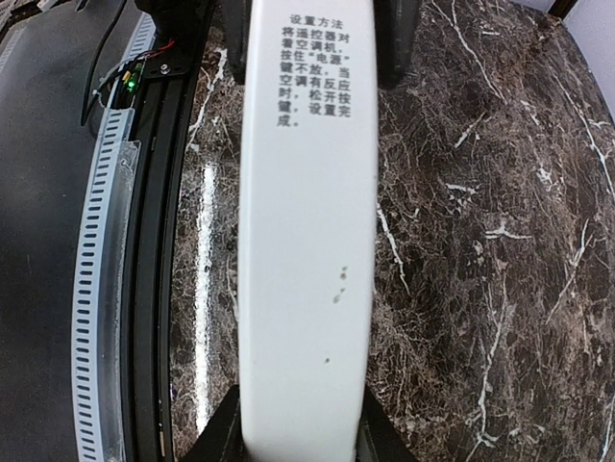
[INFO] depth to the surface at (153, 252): 12.9 inches.
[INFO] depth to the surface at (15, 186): 13.7 inches.
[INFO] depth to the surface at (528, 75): 15.5 inches.
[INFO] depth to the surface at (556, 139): 14.4 inches.
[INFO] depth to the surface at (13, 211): 13.4 inches.
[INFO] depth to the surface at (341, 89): 2.5 inches.
